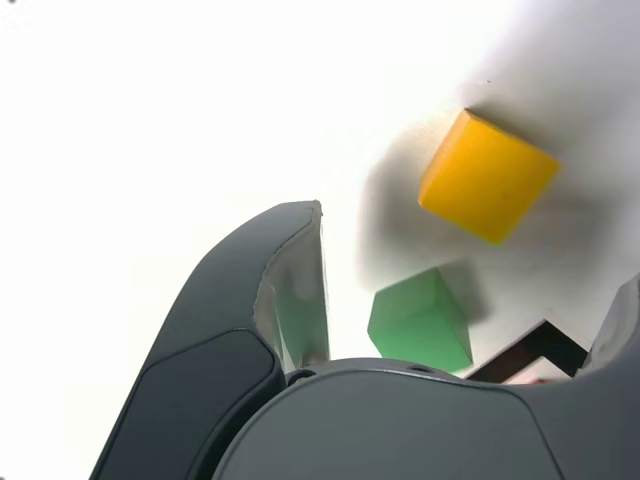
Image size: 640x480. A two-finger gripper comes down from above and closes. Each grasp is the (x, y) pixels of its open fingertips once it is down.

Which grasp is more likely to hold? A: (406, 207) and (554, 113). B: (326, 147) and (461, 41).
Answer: A

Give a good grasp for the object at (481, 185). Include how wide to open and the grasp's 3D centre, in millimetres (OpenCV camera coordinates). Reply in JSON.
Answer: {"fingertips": [[392, 140], [558, 200]], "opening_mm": 81, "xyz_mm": [74, -33, 183]}

